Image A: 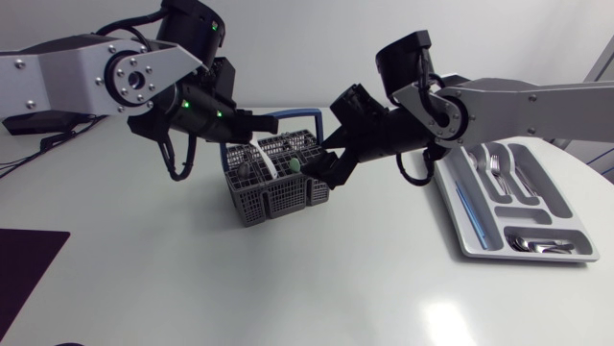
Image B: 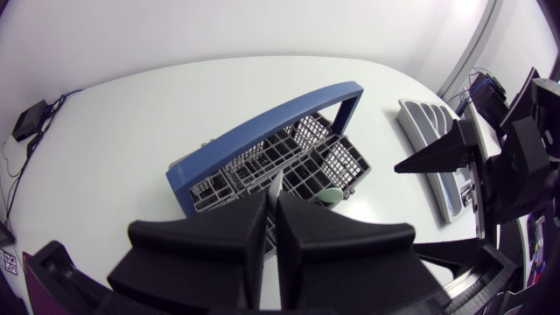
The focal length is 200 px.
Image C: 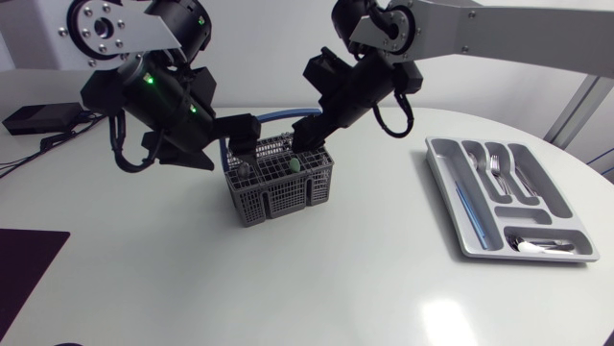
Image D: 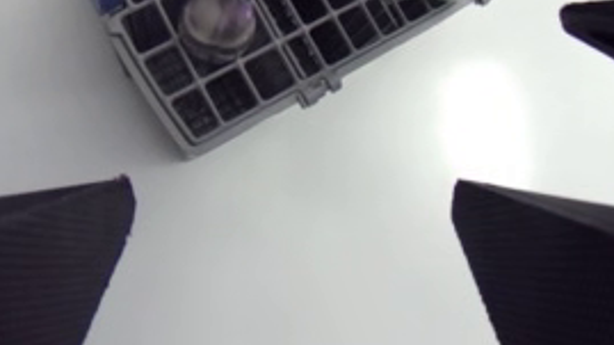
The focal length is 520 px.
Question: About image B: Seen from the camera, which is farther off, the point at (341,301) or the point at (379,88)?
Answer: the point at (379,88)

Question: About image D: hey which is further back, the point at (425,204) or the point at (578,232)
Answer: the point at (425,204)

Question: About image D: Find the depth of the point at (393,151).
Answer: 33.9 centimeters

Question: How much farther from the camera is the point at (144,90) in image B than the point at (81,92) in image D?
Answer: 15.9 centimeters

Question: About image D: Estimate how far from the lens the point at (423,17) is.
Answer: 21.5 centimeters

